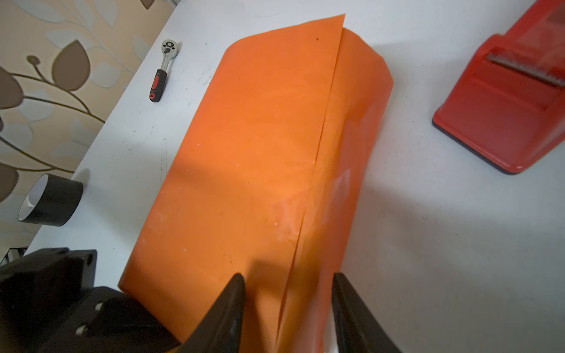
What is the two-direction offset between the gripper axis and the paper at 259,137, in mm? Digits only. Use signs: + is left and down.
[17, -50]
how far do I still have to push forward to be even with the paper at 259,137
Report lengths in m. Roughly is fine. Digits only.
0.06
